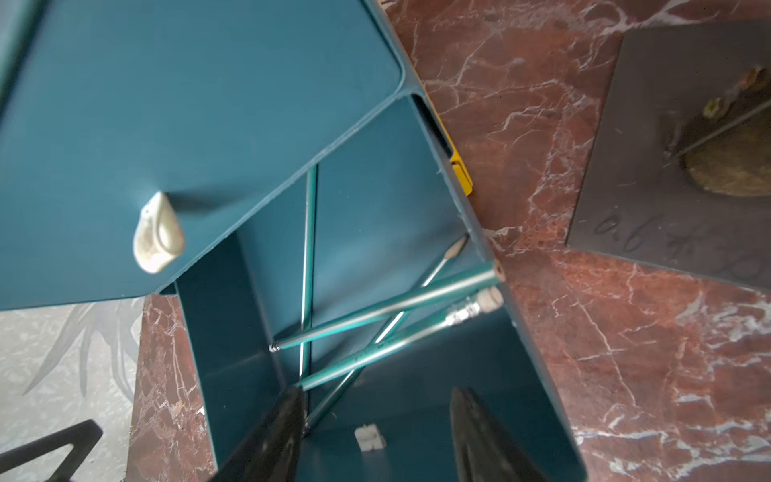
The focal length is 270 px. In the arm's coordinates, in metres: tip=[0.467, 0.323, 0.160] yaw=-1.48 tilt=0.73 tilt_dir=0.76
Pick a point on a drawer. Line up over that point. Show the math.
Drawer: at (392, 215)
Going straight down, the gripper lands at: (465, 323)
Offset right in the image ≈ -0.027 m
Offset up in the image ≈ 0.073 m
Image right, in the arm's axes = (cos(yaw), sin(yaw)) = (cos(-1.48), sin(-1.48)) = (0.091, -0.996)
Image up, in the arm's axes = (-sin(yaw), cos(yaw)) = (0.996, 0.091)
Move = offset right * image right + offset up * image up = -0.027 * (0.091, -0.996) + 0.073 * (0.996, 0.091) = (0.070, 0.034) m
Goal = tip + move = (0.467, 0.323) + (0.070, 0.034) = (0.537, 0.357) m
Length of the move = sqrt(0.070^2 + 0.034^2) = 0.078 m
Lined up already (within 0.02 m)? 0.078 >= 0.02, so no
